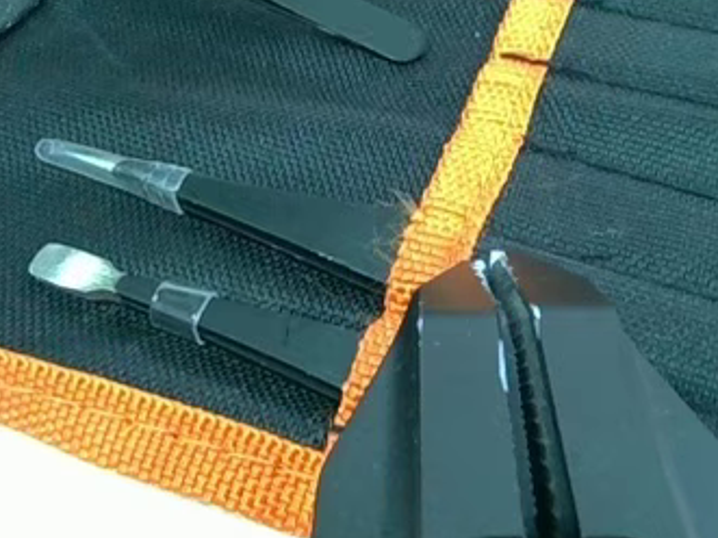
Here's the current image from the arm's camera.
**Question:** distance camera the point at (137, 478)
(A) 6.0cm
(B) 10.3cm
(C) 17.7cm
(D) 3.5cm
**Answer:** B

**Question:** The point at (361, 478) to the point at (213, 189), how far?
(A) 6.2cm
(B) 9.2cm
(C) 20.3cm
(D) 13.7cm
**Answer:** A

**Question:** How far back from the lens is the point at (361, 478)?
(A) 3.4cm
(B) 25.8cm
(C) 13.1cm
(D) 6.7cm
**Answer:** D

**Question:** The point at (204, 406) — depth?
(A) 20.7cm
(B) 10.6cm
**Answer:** B

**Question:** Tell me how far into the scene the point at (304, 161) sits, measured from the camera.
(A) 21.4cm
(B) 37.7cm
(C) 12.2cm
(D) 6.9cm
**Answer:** C

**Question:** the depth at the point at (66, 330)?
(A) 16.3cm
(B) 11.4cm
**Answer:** B

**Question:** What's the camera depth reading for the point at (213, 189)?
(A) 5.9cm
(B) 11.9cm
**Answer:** B

